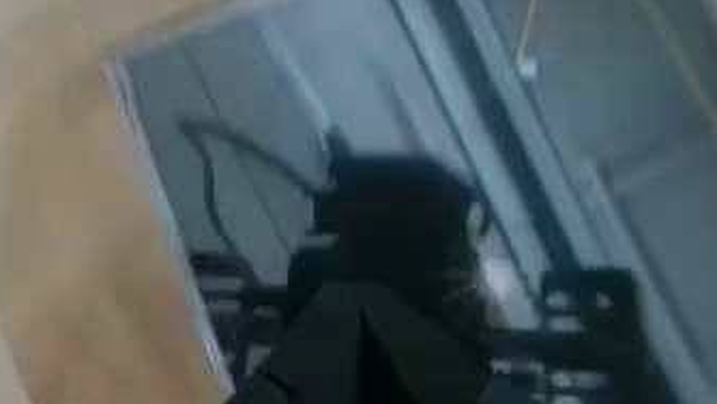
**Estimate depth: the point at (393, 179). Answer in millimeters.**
approximately 148 mm

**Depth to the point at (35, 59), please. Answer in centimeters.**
approximately 15.4 cm

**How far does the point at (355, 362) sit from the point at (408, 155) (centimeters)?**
approximately 7.6 cm

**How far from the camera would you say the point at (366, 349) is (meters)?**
approximately 0.086 m

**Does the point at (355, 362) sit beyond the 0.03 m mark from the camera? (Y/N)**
Y

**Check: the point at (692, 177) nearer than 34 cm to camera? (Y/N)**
Y

